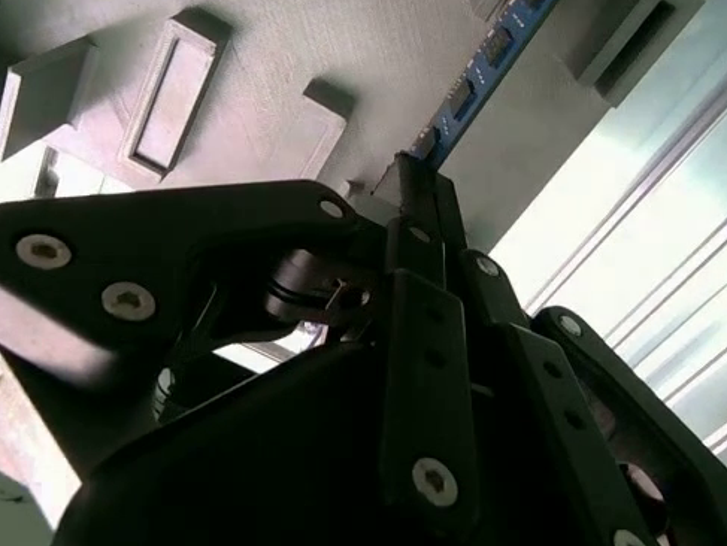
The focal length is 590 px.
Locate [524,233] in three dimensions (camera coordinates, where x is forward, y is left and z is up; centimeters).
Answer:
(22.7, -6.2, 1.5)

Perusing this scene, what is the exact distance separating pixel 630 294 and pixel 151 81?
0.647 feet

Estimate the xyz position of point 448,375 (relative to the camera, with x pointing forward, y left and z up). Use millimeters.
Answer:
(85, -12, -14)

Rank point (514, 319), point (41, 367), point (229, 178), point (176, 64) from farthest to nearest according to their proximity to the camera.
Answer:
point (229, 178) → point (176, 64) → point (514, 319) → point (41, 367)

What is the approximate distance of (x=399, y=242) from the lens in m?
0.115

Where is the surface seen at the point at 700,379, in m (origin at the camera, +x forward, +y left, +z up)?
(0.259, -0.149, -0.047)

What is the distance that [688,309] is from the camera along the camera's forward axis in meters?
0.239

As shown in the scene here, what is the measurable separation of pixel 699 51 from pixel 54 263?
0.195m

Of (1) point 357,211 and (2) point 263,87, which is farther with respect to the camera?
(2) point 263,87

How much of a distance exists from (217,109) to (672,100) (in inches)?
6.13

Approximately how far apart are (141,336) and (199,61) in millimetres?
140

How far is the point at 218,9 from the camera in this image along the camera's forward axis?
0.611 ft

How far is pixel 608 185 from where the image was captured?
0.212m

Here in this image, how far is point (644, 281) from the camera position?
0.767 ft

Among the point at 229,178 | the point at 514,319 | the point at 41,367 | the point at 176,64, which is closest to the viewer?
the point at 41,367

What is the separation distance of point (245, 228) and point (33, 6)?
0.509ft

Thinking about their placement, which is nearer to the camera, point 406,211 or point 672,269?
point 406,211

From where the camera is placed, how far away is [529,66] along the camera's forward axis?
0.185 metres

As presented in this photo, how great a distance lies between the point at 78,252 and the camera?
3.08 inches

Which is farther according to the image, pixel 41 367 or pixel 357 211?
pixel 357 211

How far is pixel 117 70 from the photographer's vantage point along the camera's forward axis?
0.202m

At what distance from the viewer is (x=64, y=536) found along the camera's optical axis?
0.183 feet

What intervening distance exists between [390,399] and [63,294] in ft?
0.138
